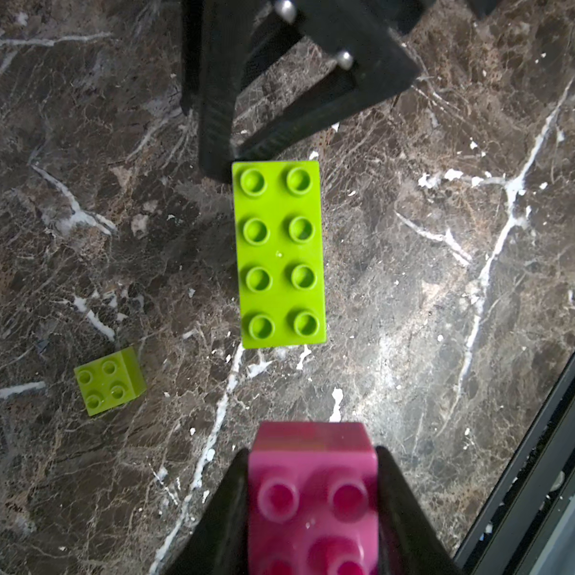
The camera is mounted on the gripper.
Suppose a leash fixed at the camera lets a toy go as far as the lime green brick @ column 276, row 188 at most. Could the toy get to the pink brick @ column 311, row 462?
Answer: yes
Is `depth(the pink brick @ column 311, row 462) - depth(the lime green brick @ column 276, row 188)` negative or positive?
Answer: negative
